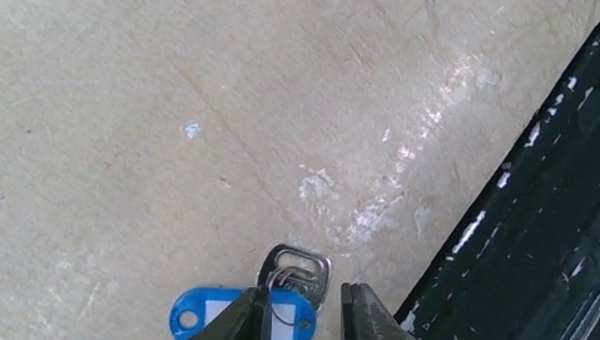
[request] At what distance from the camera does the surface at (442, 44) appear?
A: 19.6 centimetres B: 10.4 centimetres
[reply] A
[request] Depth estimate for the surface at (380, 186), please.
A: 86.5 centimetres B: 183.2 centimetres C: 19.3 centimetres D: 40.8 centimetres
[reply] C
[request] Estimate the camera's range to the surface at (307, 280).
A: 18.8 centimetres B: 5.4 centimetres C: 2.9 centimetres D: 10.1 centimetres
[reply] A
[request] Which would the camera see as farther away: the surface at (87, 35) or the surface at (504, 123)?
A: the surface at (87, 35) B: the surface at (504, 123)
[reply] B
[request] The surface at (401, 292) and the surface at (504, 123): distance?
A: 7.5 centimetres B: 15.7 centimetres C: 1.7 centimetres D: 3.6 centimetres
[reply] A
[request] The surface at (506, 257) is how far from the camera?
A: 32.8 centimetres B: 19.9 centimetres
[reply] B
